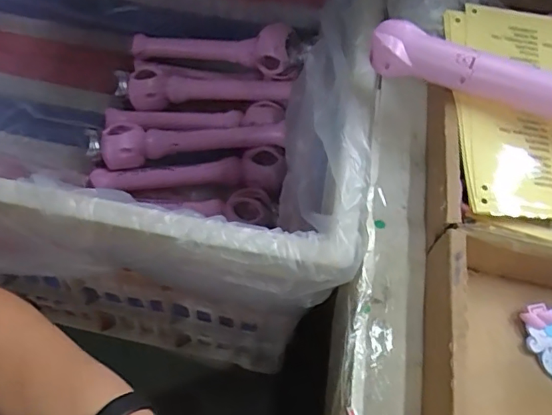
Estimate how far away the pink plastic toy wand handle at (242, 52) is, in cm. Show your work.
Opposite edges: (131, 50), (288, 50)
Actual size ≈ 28.8 cm
Size in pixels = 288 - 131 = 157 px
Focal length ≈ 510 px
Distance from the camera = focal length · actual size / size in pixels = 510 · 28.8 / 157 = 93.6 cm
